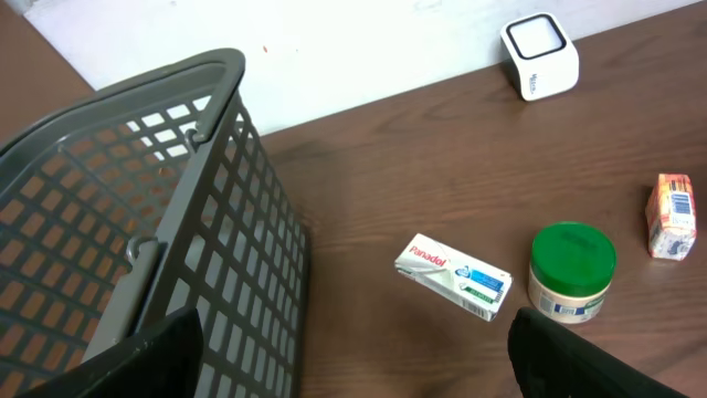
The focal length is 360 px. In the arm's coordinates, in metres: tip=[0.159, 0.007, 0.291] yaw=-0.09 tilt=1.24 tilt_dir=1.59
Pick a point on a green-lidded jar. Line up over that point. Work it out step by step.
Green-lidded jar: at (572, 259)
Spot straight below the gripper: below the picture
Offset right in the picture ≈ 0.130 m
Offset up in the picture ≈ 0.135 m
Picture right, in the arm's axes = (cos(yaw), sin(yaw)) = (cos(-0.09), sin(-0.09)) = (0.996, -0.090)
Picture up, in the arm's axes = (-sin(yaw), cos(yaw)) = (0.090, 0.996)
Move = offset right × picture right + offset up × picture up = 0.130 × (0.996, -0.090) + 0.135 × (0.090, 0.996) = (0.142, 0.123) m
New position = tip + move = (0.159, 0.007) + (0.142, 0.123) = (0.301, 0.130) m
Distance to move = √(0.142² + 0.123²) = 0.188 m
Already lined up (within 0.02 m)? 0.188 ≥ 0.02, so no
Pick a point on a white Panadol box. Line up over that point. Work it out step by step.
White Panadol box: at (460, 276)
Spot straight below the gripper: below the picture
Offset right in the picture ≈ 0.036 m
Offset up in the picture ≈ 0.167 m
Picture right, in the arm's axes = (cos(yaw), sin(yaw)) = (cos(-0.09), sin(-0.09)) = (0.996, -0.090)
Picture up, in the arm's axes = (-sin(yaw), cos(yaw)) = (0.090, 0.996)
Move = offset right × picture right + offset up × picture up = 0.036 × (0.996, -0.090) + 0.167 × (0.090, 0.996) = (0.051, 0.163) m
New position = tip + move = (0.159, 0.007) + (0.051, 0.163) = (0.210, 0.170) m
Distance to move = √(0.051² + 0.163²) = 0.171 m
Already lined up (within 0.02 m)? 0.171 ≥ 0.02, so no
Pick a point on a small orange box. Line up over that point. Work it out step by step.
Small orange box: at (671, 216)
Spot straight below the gripper: below the picture
Offset right in the picture ≈ 0.240 m
Offset up in the picture ≈ 0.183 m
Picture right, in the arm's axes = (cos(yaw), sin(yaw)) = (cos(-0.09), sin(-0.09)) = (0.996, -0.090)
Picture up, in the arm's axes = (-sin(yaw), cos(yaw)) = (0.090, 0.996)
Move = offset right × picture right + offset up × picture up = 0.240 × (0.996, -0.090) + 0.183 × (0.090, 0.996) = (0.256, 0.161) m
New position = tip + move = (0.159, 0.007) + (0.256, 0.161) = (0.415, 0.168) m
Distance to move = √(0.256² + 0.161²) = 0.302 m
Already lined up (within 0.02 m)? 0.302 ≥ 0.02, so no
